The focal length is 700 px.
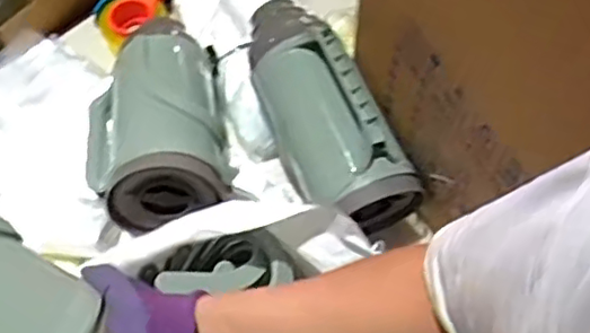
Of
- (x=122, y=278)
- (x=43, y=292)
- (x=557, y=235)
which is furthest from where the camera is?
(x=122, y=278)

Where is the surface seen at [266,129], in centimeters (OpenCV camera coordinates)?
(-4.5, -6.0, 112.9)

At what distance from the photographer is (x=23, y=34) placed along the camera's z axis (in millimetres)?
1253

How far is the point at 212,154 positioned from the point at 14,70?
0.447 meters

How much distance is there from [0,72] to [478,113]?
82.0cm

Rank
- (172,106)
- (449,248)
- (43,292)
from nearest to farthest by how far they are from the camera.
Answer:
(449,248) → (43,292) → (172,106)

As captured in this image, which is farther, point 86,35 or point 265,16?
point 86,35

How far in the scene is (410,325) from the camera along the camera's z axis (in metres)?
0.485

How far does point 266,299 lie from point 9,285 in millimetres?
204

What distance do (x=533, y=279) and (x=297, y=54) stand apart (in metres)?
0.783

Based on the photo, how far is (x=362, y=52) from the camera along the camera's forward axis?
4.379 ft

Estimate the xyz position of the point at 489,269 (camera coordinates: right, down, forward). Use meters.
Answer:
(0.099, 0.053, 0.356)

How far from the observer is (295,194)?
1.114 metres

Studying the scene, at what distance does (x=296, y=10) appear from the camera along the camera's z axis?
1.130m

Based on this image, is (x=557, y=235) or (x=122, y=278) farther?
(x=122, y=278)

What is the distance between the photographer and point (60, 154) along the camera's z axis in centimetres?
116.5

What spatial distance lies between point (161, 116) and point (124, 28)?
0.361 meters

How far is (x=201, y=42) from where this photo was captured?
122.8 cm

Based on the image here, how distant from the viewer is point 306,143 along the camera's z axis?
1.051m

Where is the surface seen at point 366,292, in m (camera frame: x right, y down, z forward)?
(0.050, 0.090, 0.491)

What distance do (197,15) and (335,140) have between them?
0.469 metres

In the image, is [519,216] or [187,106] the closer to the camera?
[519,216]

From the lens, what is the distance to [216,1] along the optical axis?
1.308 meters
